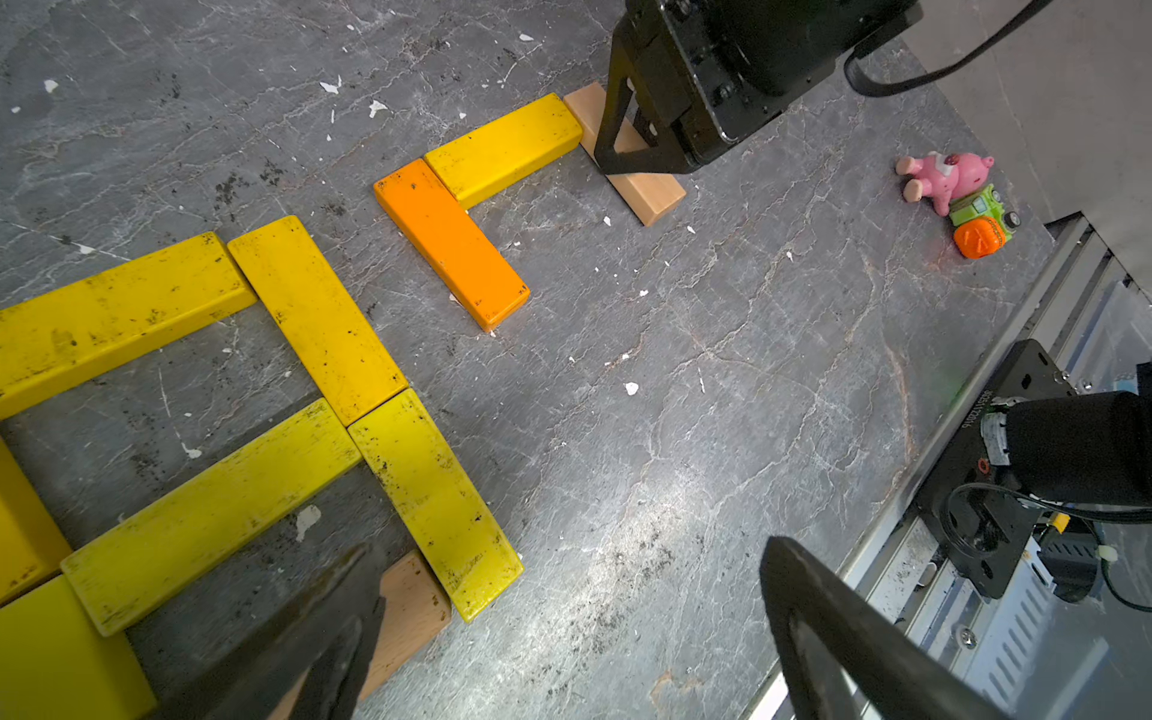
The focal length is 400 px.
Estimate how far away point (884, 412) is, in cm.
27.2
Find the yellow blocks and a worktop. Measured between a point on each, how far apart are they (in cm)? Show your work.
Yellow blocks: at (315, 318), depth ≈ 17.3 cm
Worktop: at (686, 405), depth ≈ 22.9 cm
Gap in the image plane ≈ 18.1 cm
Depth gap = 22.9 - 17.3 = 5.6 cm
Distance = √(gap in the image plane² + depth gap²) = √(18.1² + 5.6²) = 18.9 cm
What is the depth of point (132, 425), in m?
0.16
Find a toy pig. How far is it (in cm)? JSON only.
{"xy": [944, 178], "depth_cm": 32.5}
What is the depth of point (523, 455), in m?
0.20
